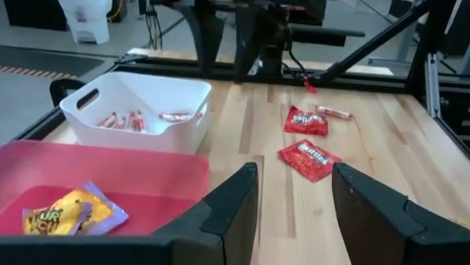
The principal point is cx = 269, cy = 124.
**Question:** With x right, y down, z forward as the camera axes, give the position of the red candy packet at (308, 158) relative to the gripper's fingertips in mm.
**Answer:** (51, 36, 358)

